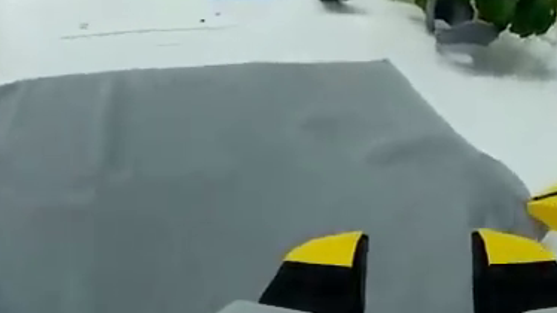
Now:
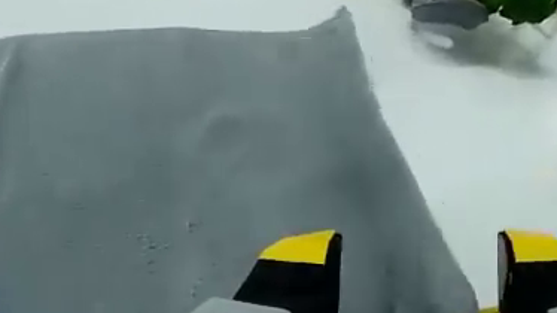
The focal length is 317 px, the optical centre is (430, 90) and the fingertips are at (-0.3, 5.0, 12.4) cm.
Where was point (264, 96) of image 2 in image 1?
[336, 106]
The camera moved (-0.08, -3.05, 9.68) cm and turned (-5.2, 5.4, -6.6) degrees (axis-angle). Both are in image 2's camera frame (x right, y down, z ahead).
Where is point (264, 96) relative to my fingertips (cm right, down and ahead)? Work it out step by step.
In image 1: (336, 106)
Lens distortion: too large to triangulate
Estimated depth ≈ 22.4 cm
Right of the camera ≈ -13.0 cm
Down from the camera ≈ 0.5 cm
Offset = (right, down, depth) - fingertips = (-13.0, 0.5, 22.4) - (-0.3, 5.0, 12.4) = (-12.7, -4.5, 10.0) cm
Would closing now pinch that exact spot? no
